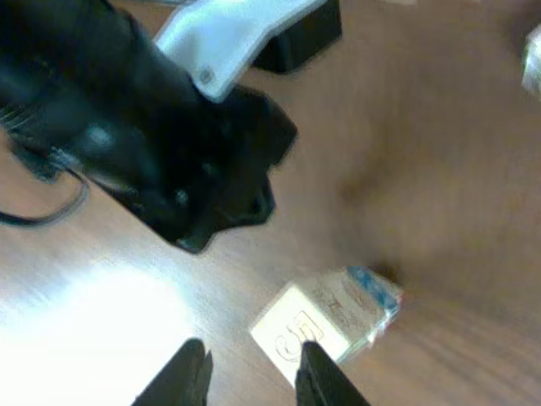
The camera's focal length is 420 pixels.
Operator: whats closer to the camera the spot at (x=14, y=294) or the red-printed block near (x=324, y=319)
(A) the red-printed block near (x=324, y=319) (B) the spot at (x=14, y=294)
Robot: (A) the red-printed block near (x=324, y=319)
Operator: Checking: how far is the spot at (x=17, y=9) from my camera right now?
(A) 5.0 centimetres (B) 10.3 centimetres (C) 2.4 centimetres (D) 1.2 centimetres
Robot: (B) 10.3 centimetres
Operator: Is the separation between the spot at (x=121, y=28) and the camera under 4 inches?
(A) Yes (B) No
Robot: (B) No
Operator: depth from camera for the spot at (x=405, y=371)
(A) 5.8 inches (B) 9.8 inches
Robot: (B) 9.8 inches
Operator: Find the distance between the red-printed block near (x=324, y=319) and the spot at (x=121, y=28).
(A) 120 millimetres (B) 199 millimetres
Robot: (A) 120 millimetres
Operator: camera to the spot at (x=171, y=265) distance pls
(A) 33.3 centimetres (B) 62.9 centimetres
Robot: (A) 33.3 centimetres
